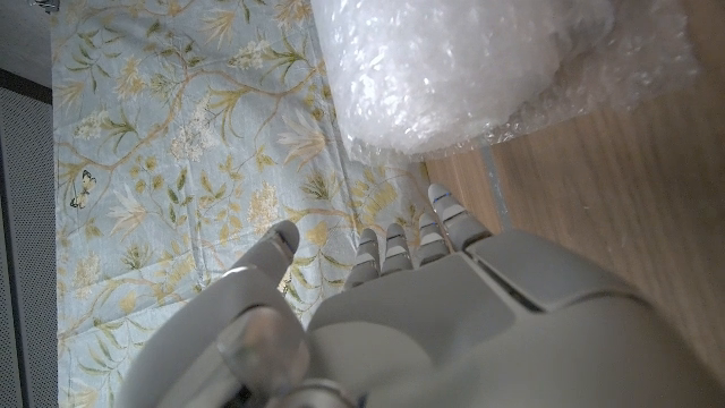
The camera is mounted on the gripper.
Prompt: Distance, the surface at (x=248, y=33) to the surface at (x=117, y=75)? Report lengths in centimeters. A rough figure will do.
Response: 35 cm.

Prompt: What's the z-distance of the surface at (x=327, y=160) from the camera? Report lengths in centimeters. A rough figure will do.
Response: 49 cm.

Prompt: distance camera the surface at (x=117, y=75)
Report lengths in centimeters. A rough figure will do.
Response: 62 cm.

